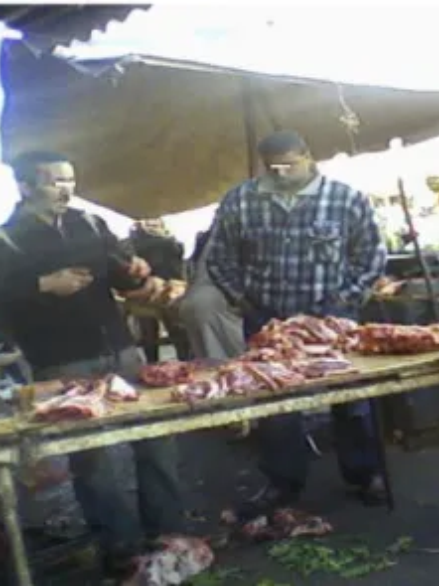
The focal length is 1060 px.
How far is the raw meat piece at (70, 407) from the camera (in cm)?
404.7
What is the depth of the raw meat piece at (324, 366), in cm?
478.7
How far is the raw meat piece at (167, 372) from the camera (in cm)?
490.2
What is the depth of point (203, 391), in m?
4.39
